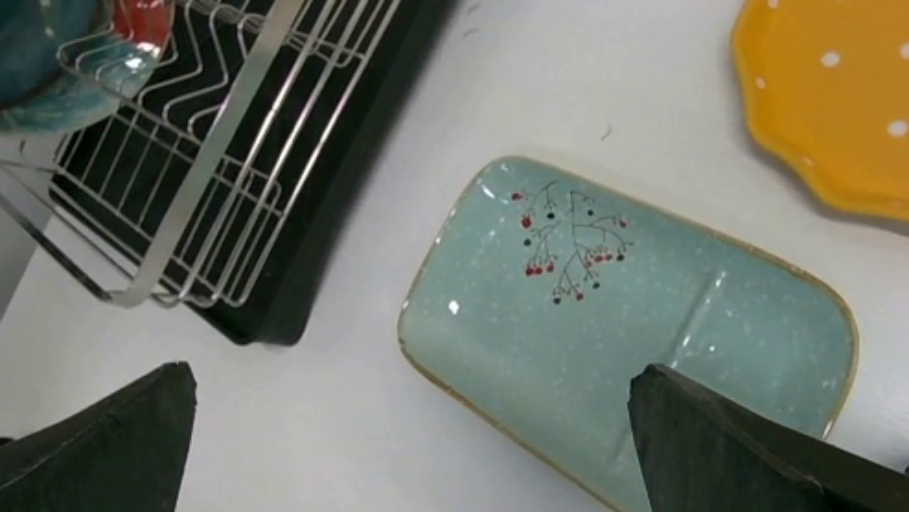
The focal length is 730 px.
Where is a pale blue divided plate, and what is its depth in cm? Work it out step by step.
Location: (556, 284)
Edge pixels: (556, 467), (694, 225)
Size in pixels = sqrt((694 - 556)**2 + (467 - 225)**2) = 279 px
Real size ~ 13.7 cm
Distance = focal length * real size / size in pixels = 730 * 13.7 / 279 = 35.8 cm
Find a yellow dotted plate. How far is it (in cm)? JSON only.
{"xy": [867, 30], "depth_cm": 33.6}
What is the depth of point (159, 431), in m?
0.127
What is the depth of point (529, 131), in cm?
43.0
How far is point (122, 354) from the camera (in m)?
0.576
